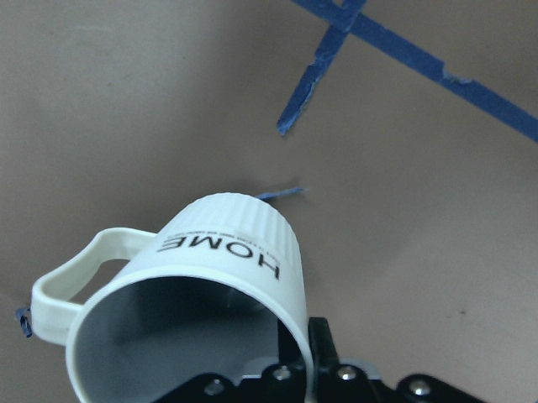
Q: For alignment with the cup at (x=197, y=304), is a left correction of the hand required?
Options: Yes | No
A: Yes
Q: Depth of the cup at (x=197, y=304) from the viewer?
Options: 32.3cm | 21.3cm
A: 21.3cm
